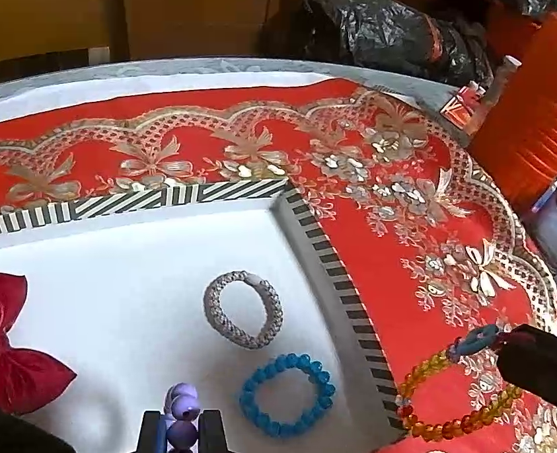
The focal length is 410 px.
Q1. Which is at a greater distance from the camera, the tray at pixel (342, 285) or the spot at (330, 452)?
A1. The tray at pixel (342, 285)

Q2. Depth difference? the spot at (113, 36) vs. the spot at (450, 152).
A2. 0.313 m

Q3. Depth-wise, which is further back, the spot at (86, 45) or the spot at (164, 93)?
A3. The spot at (86, 45)

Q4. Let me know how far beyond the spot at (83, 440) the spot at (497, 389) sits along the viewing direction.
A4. 0.129 m

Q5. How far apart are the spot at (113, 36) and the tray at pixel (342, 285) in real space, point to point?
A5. 0.805 m

